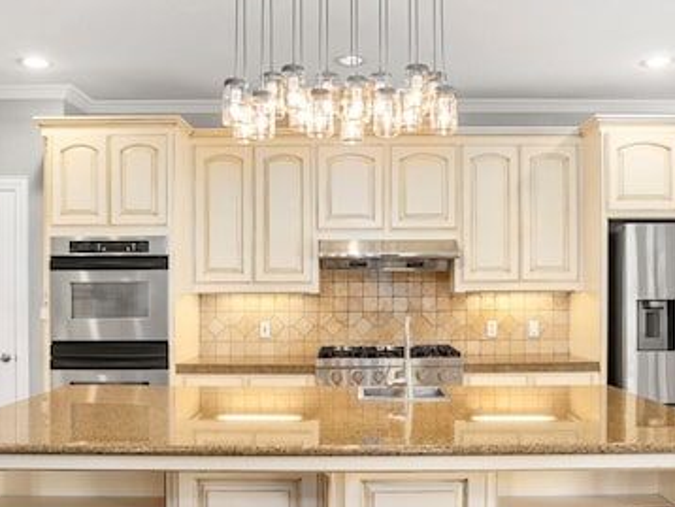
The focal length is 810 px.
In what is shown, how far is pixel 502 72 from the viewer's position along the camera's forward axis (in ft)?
16.0

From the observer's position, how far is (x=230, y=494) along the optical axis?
2442 millimetres

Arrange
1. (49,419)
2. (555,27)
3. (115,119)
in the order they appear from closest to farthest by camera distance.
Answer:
(49,419) → (555,27) → (115,119)

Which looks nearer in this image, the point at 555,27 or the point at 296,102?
the point at 296,102

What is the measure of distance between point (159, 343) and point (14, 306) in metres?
1.08

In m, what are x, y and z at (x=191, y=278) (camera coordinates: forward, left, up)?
(5.07, 0.91, -0.16)

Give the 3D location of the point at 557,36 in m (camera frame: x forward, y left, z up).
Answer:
(4.23, -1.13, 1.11)

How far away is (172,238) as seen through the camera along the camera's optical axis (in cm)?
482

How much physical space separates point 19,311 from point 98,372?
79 centimetres

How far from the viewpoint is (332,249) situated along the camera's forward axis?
200 inches

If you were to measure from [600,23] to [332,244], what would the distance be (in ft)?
6.57

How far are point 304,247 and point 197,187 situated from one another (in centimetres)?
78

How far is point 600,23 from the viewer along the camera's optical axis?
404cm

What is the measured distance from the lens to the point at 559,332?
5474mm

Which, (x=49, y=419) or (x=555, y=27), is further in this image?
(x=555, y=27)

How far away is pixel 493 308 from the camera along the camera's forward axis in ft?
17.9

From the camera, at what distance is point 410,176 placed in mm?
5153

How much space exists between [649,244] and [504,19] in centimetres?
170

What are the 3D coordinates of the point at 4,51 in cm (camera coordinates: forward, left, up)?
(446, 181, 109)

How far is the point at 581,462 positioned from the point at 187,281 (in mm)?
3340

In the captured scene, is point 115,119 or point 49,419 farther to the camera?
point 115,119

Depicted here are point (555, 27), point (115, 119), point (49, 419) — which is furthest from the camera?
point (115, 119)

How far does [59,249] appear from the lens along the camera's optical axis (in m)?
4.83
